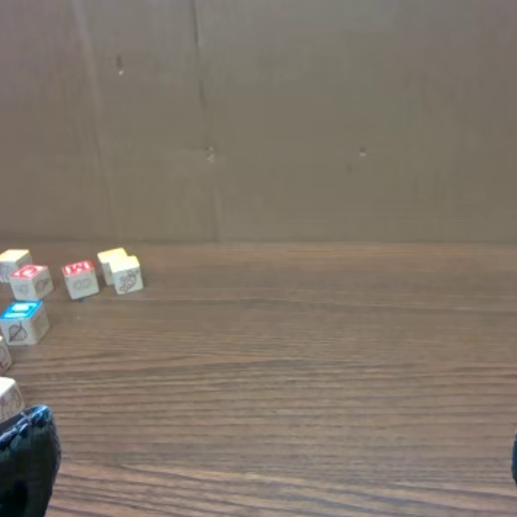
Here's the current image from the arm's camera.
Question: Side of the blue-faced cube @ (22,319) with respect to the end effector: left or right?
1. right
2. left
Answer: 2.

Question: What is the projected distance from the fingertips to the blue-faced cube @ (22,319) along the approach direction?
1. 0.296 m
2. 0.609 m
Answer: 1.

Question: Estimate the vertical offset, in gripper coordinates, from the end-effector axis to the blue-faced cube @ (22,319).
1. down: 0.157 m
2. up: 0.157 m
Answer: 1.

